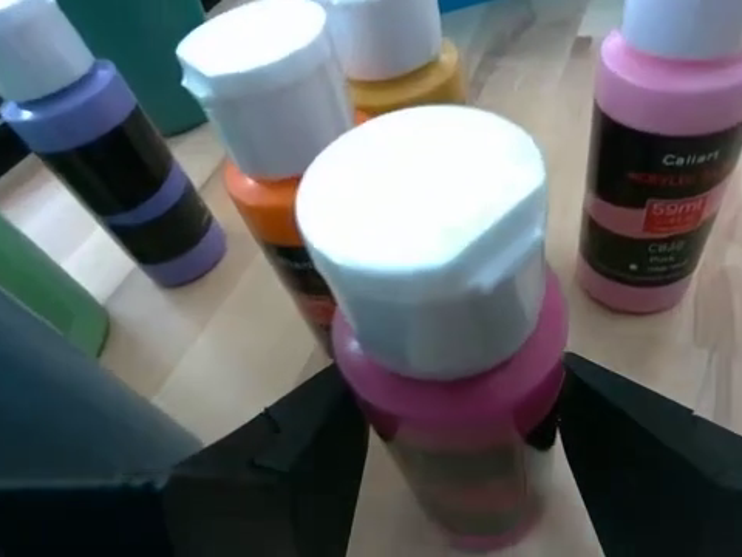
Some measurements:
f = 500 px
**Question:** Is pulling the orange bottle at (x=263, y=78) to the right in the photo a way to move it away from the pink paint bottle at (x=688, y=54)?
**Answer:** No

**Question:** Would pushing the pink paint bottle at (x=688, y=54) to the left, as seen from the camera, move it toward the orange bottle at (x=263, y=78)?
**Answer:** Yes

**Question:** Leaving out the nearer of the purple bottle at (x=70, y=110) and the orange bottle at (x=263, y=78) to the camera, is the orange bottle at (x=263, y=78) the one left?
**Answer:** No

